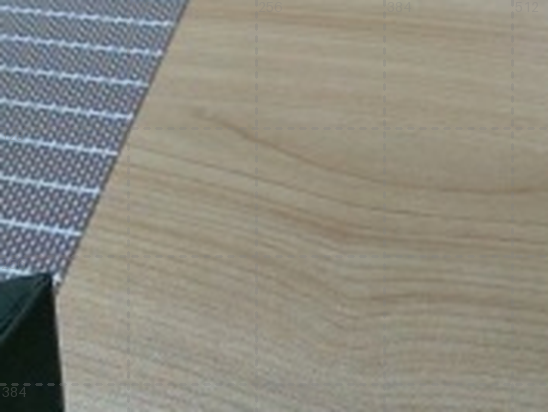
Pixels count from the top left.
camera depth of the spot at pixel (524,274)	14.7 centimeters
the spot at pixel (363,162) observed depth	16.8 centimeters
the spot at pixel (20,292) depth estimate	8.5 centimeters
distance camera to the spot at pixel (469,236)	15.3 centimeters
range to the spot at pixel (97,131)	17.7 centimeters
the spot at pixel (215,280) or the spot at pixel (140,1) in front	the spot at pixel (215,280)
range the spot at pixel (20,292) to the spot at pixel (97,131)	9.8 centimeters
